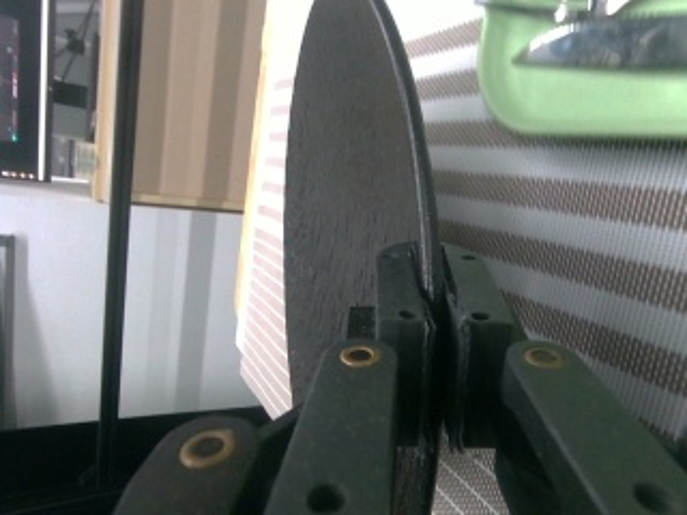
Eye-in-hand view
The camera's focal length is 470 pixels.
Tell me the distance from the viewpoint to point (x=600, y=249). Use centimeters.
14.7 centimeters
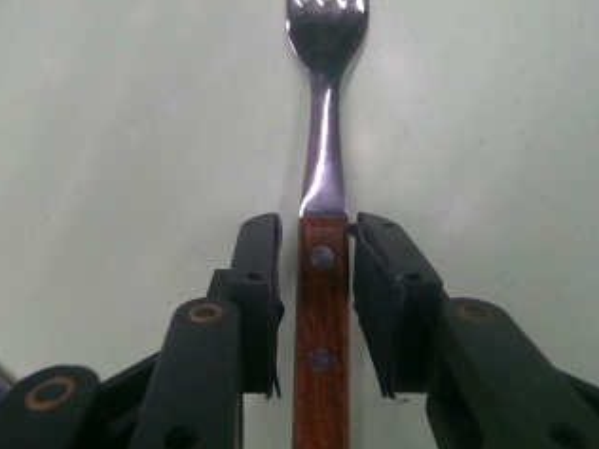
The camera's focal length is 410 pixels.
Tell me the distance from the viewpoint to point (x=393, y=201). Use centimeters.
12.1 centimeters
